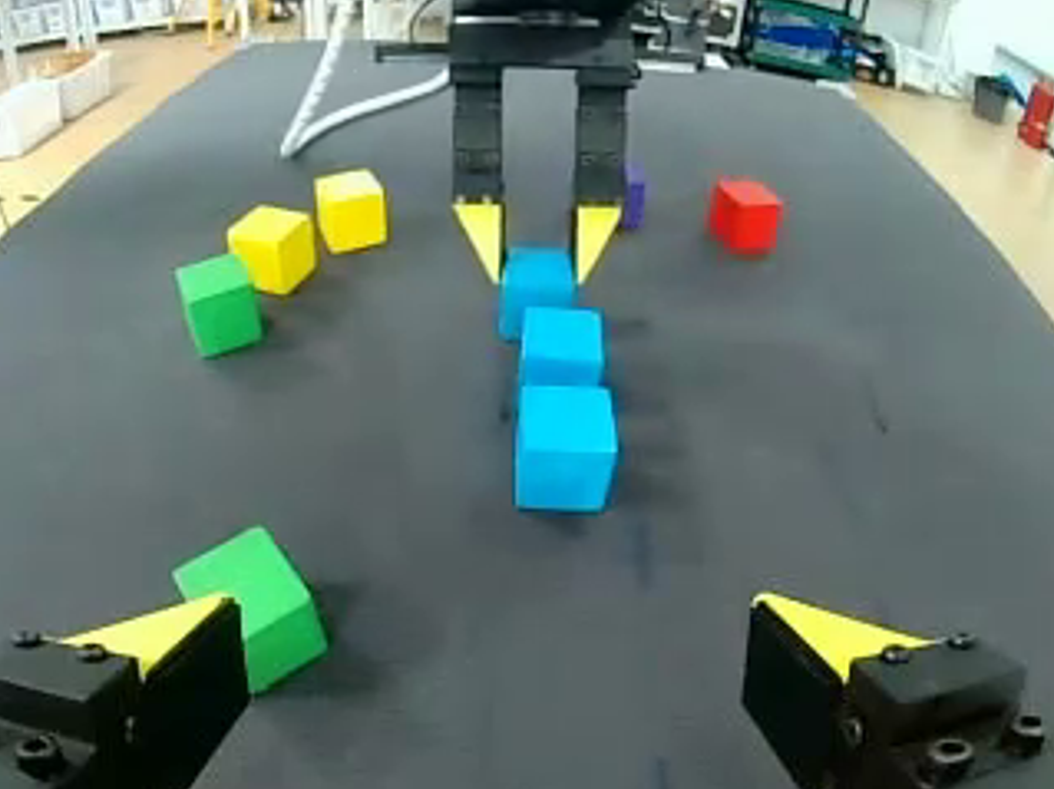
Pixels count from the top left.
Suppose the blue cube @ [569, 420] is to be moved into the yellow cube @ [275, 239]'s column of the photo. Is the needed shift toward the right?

no

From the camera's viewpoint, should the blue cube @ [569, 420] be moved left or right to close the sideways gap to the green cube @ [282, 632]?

left

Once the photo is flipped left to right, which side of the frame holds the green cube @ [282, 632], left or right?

right

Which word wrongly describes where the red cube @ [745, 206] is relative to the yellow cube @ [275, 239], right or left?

left

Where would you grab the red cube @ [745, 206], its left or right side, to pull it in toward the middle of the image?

left

